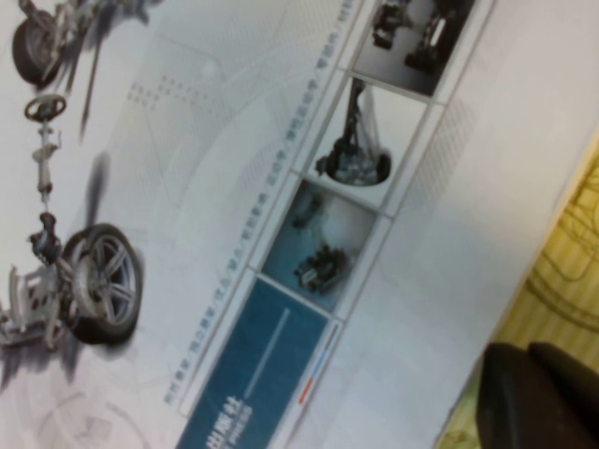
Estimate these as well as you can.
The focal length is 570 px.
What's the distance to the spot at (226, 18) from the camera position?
About 16.3 cm from the camera.
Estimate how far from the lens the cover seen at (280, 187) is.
That's 14.9 cm.
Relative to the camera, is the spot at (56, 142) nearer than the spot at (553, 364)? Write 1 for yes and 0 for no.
0
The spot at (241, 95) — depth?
It's 15.7 cm away.
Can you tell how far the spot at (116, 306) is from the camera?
It's about 16.3 cm away.
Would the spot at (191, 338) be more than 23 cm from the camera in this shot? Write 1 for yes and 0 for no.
0
